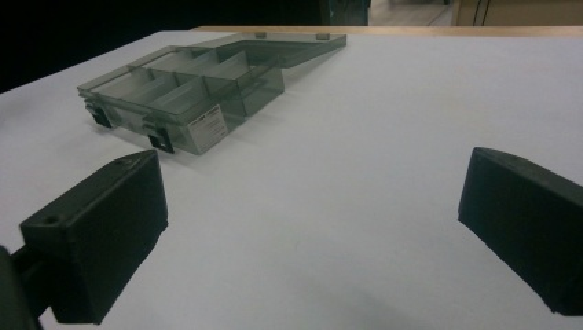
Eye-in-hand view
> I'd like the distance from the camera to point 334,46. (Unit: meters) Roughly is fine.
Around 0.38 meters.
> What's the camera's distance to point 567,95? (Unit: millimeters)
Around 219 millimeters.
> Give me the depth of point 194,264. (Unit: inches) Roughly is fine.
Around 7 inches.
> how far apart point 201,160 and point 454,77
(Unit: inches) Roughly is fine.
Around 9 inches.
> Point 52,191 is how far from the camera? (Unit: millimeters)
Around 253 millimeters.
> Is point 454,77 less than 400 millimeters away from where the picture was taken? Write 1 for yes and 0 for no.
1
